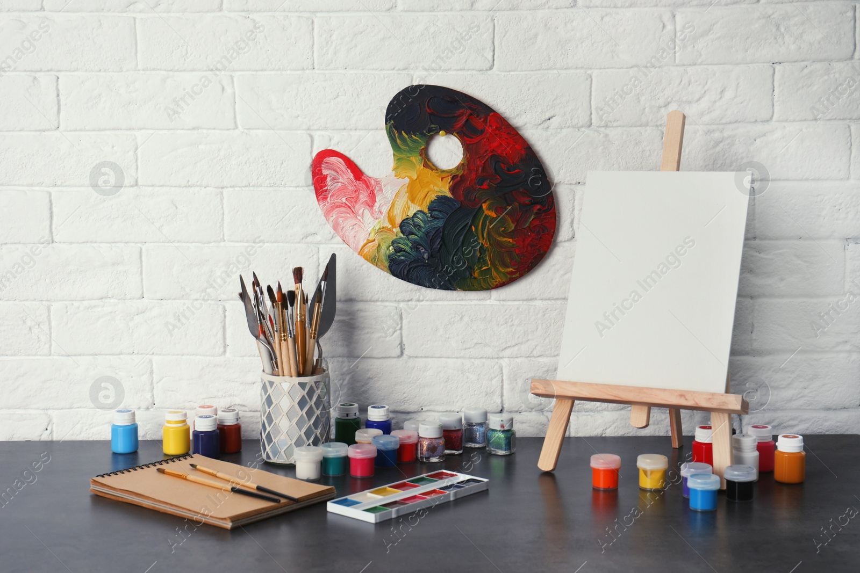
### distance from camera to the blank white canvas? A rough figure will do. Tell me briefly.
1.3 m from the camera.

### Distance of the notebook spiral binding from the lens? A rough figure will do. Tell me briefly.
1.3 m or so.

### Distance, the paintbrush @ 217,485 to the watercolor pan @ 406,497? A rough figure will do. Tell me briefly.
0.2 m

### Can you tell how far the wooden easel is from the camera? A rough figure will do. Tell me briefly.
1.2 m.

